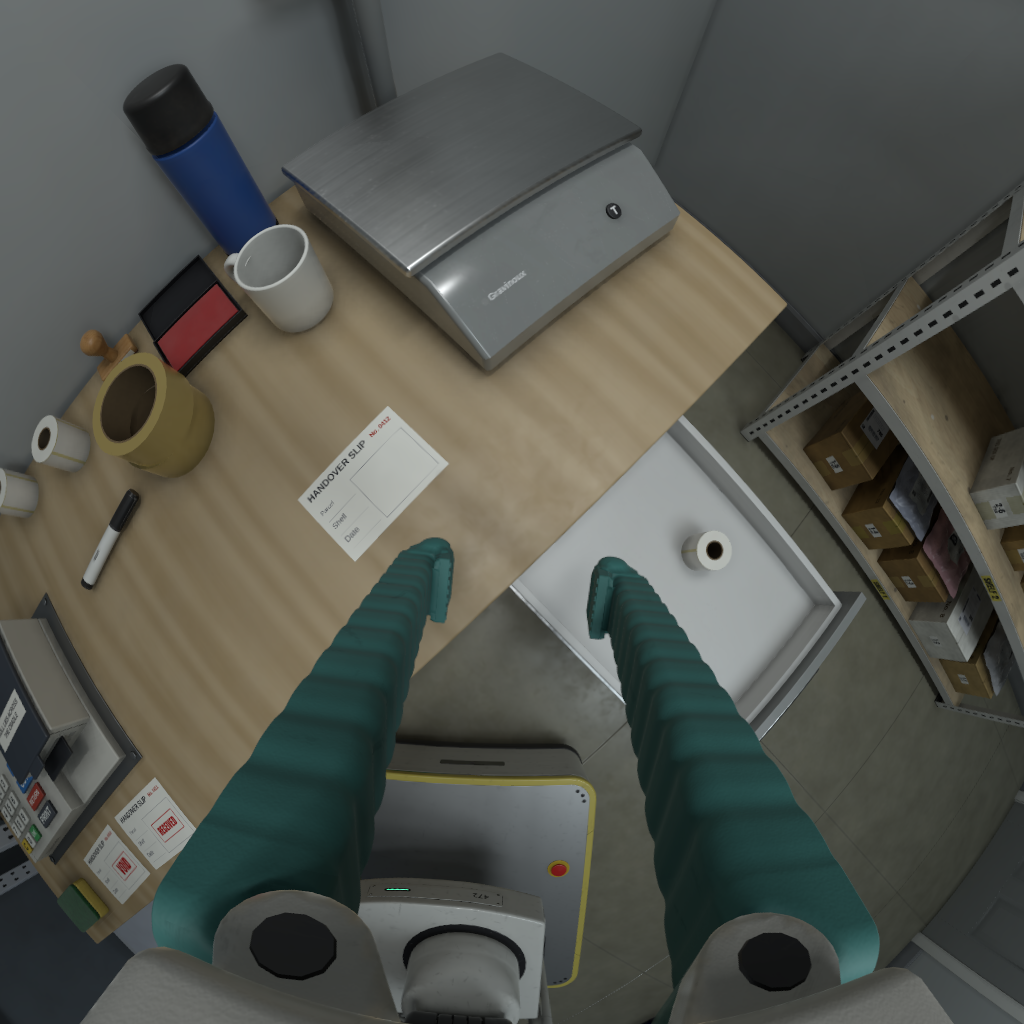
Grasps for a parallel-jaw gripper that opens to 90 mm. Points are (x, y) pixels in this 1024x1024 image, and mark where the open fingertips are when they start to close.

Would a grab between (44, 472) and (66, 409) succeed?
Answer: Yes

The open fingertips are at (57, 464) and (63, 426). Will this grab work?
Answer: No

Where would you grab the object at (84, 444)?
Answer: [[52, 475], [70, 414]]

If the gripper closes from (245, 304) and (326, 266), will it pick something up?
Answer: Yes

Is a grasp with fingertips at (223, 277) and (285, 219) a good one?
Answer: No

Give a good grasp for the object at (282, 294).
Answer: [[245, 299], [319, 247]]

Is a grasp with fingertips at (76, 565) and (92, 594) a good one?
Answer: No

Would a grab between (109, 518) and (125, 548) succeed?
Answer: Yes

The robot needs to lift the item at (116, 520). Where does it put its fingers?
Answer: [[99, 528], [126, 555]]

